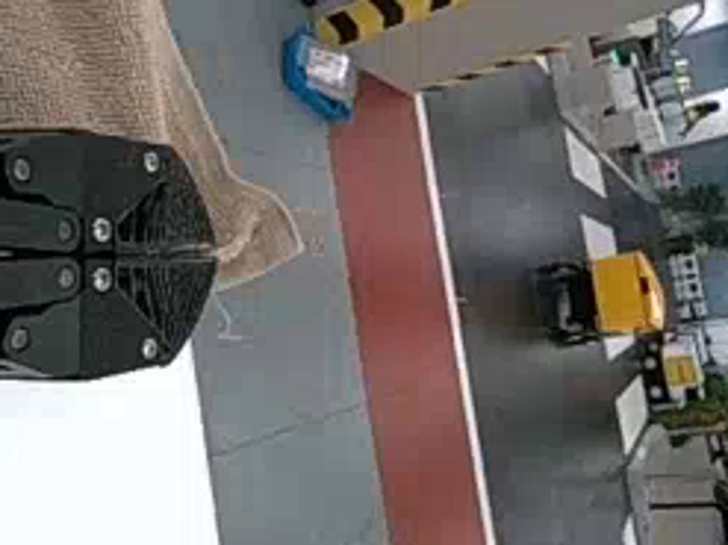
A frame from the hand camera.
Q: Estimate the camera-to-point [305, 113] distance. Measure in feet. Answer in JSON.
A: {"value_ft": 7.3}
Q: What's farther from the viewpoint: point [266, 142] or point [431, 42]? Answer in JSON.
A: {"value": "point [431, 42]"}
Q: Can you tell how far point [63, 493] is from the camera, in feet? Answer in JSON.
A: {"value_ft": 1.4}
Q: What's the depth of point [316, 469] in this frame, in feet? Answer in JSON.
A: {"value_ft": 6.3}
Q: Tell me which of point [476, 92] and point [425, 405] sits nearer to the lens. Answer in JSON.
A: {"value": "point [425, 405]"}
